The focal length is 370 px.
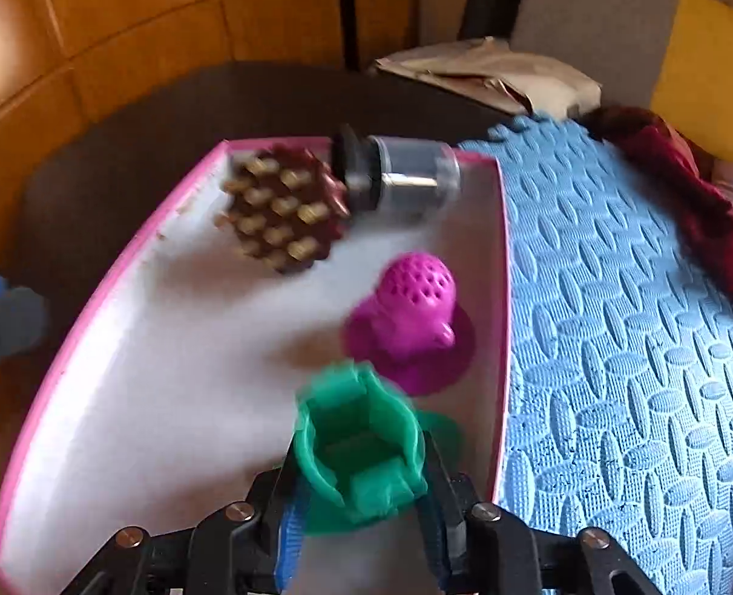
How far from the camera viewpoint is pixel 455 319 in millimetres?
162

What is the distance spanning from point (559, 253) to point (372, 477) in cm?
17.9

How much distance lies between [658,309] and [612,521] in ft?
0.429

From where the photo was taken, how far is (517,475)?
0.405ft

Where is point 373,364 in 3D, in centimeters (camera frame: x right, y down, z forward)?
(0.3, 2.8, 15.2)

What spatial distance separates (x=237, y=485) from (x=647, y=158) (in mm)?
419

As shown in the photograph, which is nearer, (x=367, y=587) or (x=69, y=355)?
(x=367, y=587)

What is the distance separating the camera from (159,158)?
34.2 centimetres

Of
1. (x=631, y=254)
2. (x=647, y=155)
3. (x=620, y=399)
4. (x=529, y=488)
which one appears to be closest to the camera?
(x=529, y=488)

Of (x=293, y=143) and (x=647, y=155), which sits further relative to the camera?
(x=647, y=155)

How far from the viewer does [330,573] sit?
0.103m

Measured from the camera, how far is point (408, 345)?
5.54 inches

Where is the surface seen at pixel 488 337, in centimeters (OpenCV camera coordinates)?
(5.3, 1.7, 15.6)

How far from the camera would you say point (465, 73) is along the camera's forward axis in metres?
0.464

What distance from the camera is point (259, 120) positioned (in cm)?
36.4

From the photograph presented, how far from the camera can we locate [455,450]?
0.417ft

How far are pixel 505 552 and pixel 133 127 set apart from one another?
63.0cm

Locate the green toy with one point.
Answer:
[361,453]
